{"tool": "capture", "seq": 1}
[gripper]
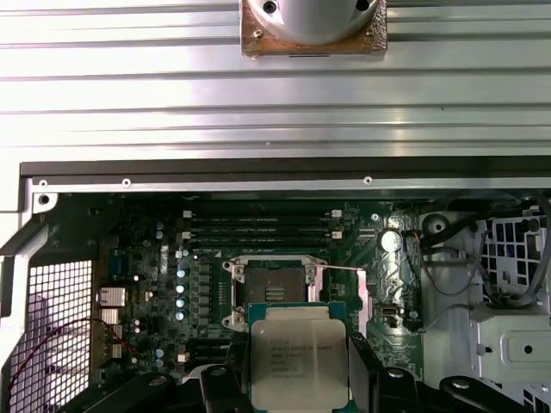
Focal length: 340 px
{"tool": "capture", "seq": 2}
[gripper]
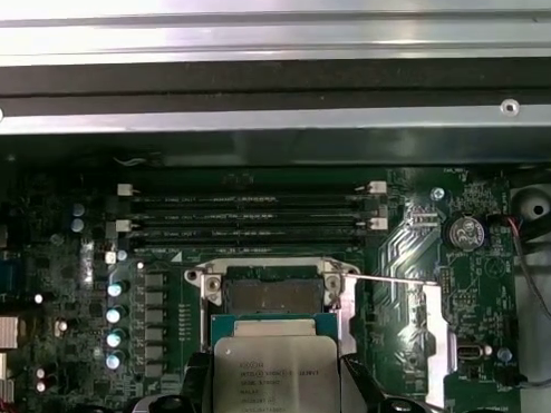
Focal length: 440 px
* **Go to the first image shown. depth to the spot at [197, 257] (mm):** 340
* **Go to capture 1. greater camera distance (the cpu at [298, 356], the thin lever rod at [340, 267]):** thin lever rod
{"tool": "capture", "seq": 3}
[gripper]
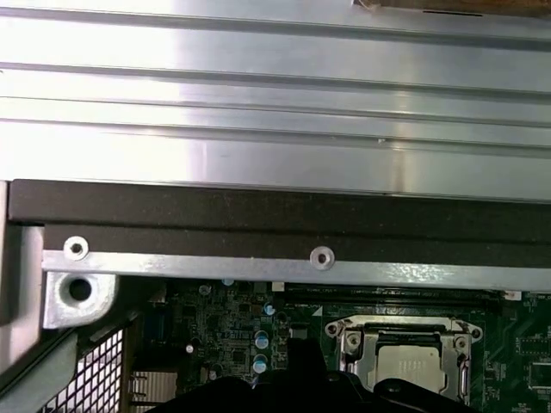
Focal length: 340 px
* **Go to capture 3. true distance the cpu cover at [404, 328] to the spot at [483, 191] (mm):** 124
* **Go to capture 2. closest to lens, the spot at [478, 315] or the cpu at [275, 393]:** cpu at [275, 393]
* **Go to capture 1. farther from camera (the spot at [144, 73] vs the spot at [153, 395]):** spot at [144, 73]
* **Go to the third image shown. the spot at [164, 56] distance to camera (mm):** 243
